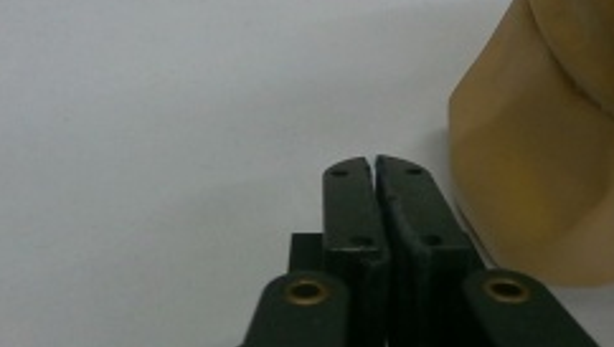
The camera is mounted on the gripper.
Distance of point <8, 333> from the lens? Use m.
Somewhere near 0.129 m.
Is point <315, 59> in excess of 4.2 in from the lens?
yes
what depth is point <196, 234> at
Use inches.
It's roughly 5.7 in from the lens.
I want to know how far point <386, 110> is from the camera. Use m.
Its depth is about 0.171 m.
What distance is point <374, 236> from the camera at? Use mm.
About 79 mm from the camera.
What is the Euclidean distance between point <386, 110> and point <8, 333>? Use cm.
11.7 cm
